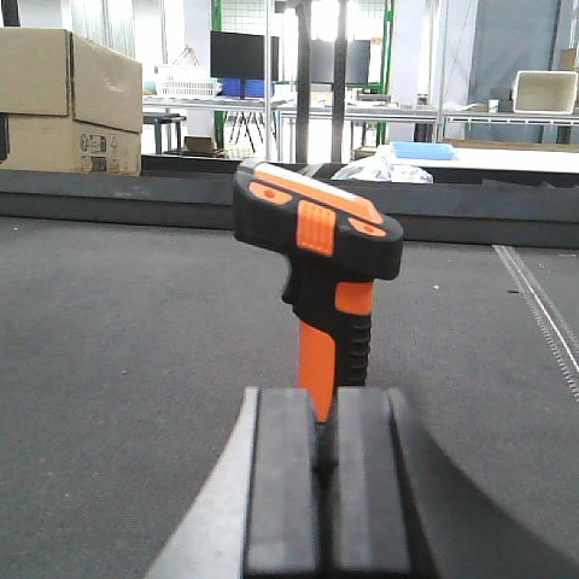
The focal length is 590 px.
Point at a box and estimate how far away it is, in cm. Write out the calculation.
Pixel: (34, 99)
Endpoints: (35, 169), (41, 29)
Apparent size = √((41 − 35)² + (169 − 29)²) = 140 px
Real size ≈ 22.0 cm
Depth = focal length × real size ÷ apparent size = 590 × 22.0 ÷ 140 = 92.7 cm
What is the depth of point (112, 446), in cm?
40.3
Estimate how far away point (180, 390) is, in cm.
47.7
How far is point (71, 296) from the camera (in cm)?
66.9
